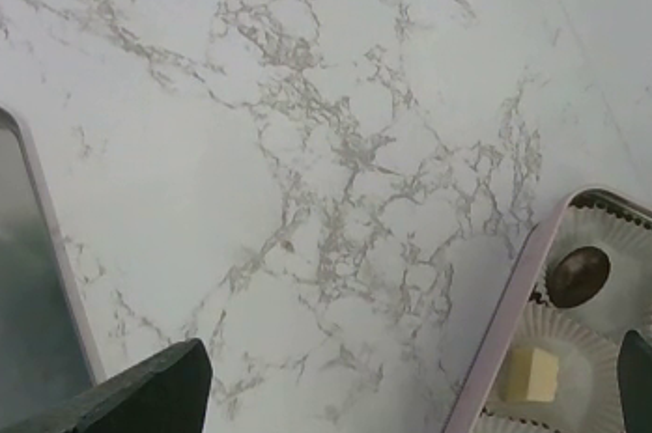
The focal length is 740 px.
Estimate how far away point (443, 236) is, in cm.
39.2
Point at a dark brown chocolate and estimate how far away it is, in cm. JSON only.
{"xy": [580, 277], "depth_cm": 37.5}
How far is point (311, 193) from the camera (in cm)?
38.7
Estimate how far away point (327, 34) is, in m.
0.411
